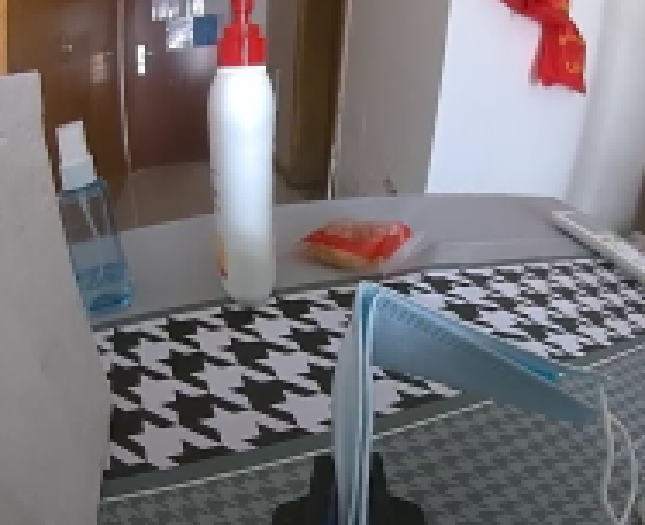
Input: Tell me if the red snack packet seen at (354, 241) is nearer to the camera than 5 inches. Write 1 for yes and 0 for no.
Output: 0
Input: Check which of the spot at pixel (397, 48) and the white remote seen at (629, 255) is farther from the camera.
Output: spot at pixel (397, 48)
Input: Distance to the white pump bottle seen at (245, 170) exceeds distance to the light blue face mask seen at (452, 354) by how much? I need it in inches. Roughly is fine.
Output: 4
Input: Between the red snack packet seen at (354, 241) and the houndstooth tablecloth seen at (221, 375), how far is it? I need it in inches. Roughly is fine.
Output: 6
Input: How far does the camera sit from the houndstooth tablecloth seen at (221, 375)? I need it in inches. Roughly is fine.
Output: 8
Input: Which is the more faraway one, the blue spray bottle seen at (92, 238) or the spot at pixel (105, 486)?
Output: blue spray bottle seen at (92, 238)
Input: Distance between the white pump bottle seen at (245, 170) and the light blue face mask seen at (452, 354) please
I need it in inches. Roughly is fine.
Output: 6
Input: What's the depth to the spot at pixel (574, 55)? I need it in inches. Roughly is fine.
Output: 46
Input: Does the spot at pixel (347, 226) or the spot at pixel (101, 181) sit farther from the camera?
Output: spot at pixel (347, 226)
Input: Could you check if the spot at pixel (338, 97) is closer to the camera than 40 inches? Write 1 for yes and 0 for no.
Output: 0
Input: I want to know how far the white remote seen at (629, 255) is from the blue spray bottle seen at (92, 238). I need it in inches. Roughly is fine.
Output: 19
